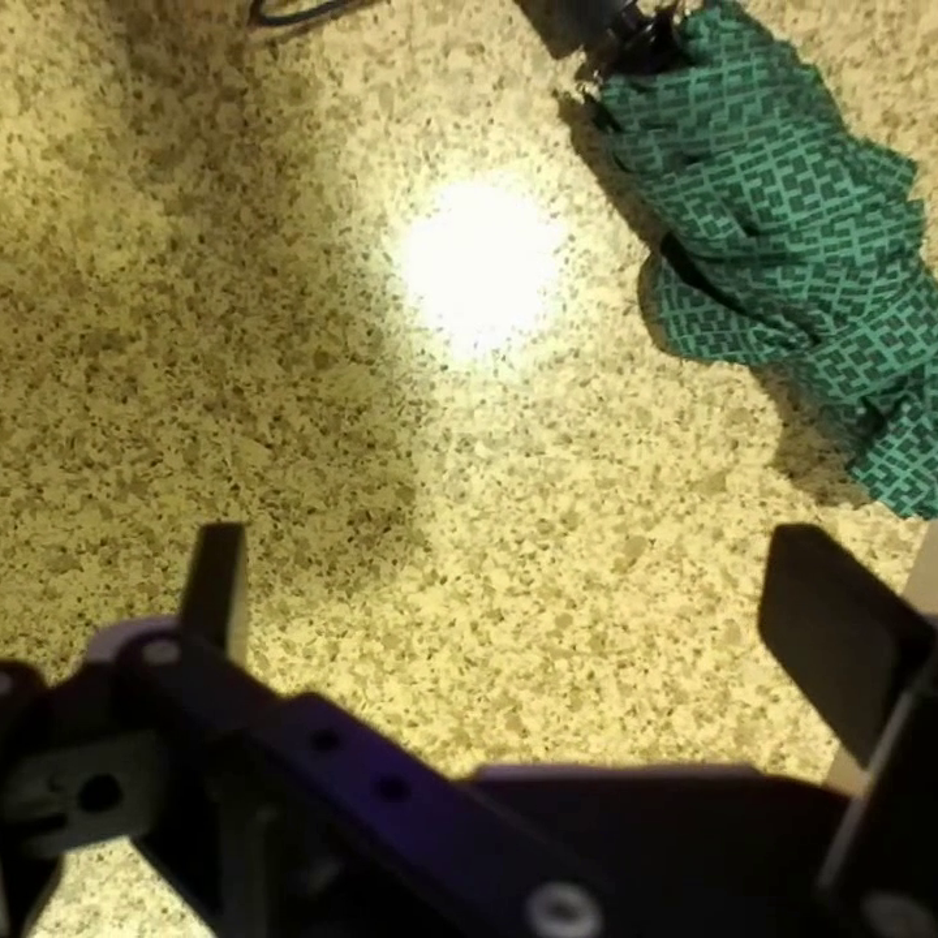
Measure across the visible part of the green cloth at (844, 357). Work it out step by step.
True size ≈ 18.5 cm
Edges: (688, 66), (931, 519)
Apparent size = √((931 - 688)² + (519 - 66)²) = 514 px
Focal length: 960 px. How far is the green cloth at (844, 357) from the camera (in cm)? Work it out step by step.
Depth = focal length · true size / apparent size = 960 · 18.5 / 514 = 34.6 cm
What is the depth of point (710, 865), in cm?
8.5
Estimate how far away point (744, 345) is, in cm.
34.8
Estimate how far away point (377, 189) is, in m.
0.365
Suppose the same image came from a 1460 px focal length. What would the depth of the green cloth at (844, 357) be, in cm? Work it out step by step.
Depth = focal length · true size / apparent size = 1460 · 18.5 / 514 = 52.5 cm
